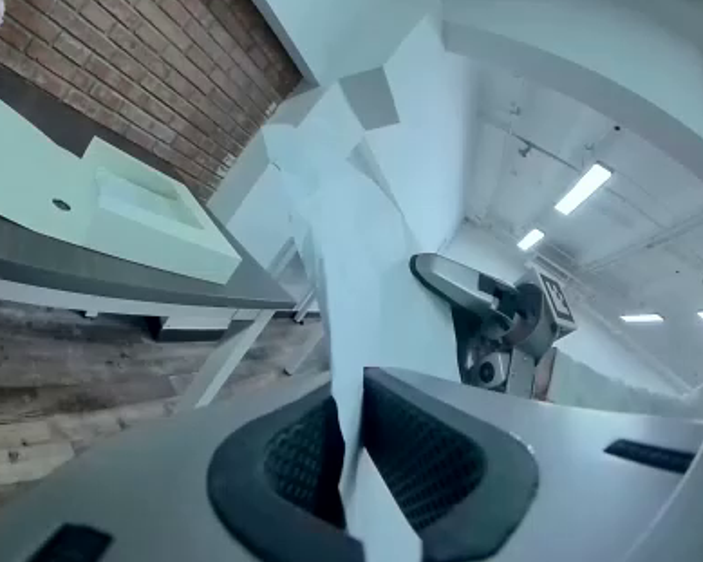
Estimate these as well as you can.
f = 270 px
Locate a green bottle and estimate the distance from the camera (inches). green bottle not found
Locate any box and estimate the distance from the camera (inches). 143,217, 11.7 inches
